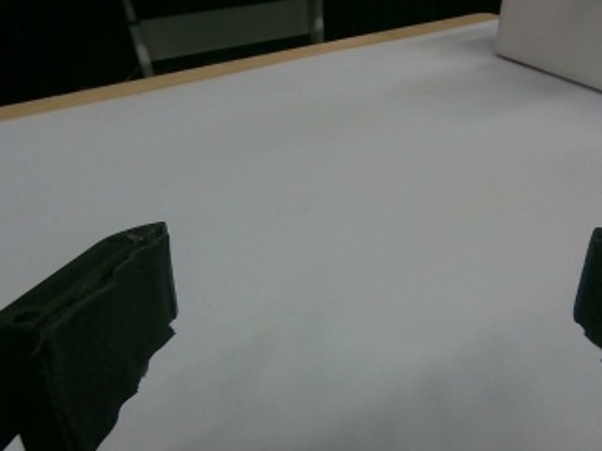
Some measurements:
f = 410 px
farther from camera: point x=168, y=217 or point x=268, y=25? Answer: Point x=268, y=25.
farther from camera: point x=518, y=348 or point x=217, y=34? Answer: Point x=217, y=34.
farther from camera: point x=365, y=418 or point x=140, y=350? Answer: Point x=365, y=418.
Distance from camera to point x=595, y=367: does it exceed 7 cm? Answer: Yep.
Q: distance between point x=595, y=367 and point x=140, y=350? Answer: About 17.8 cm.
how far apart point x=217, y=34 and point x=365, y=418 Answer: About 181.8 cm.
